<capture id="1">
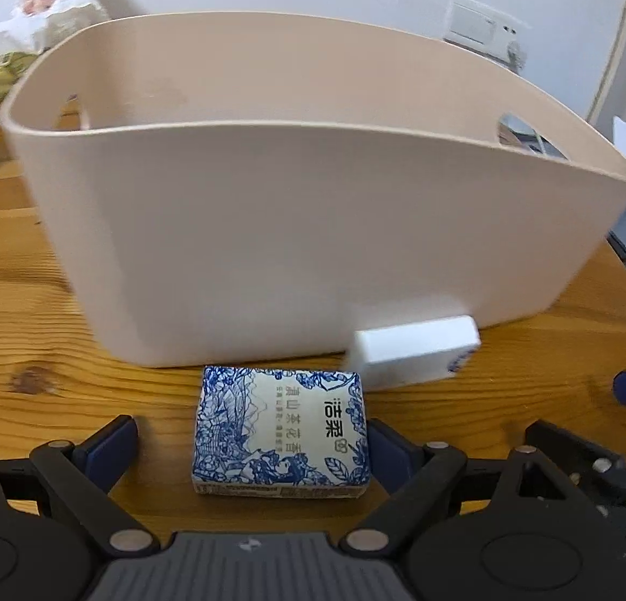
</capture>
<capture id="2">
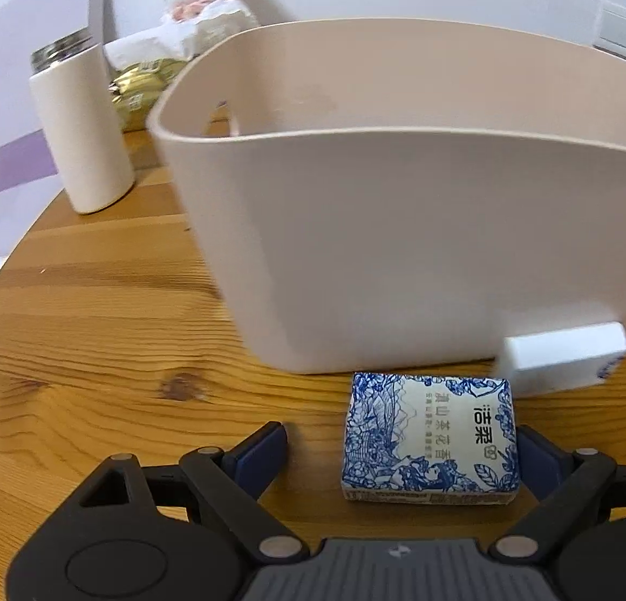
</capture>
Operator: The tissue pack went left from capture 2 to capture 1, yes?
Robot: Yes
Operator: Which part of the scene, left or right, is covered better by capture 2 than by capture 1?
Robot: Left
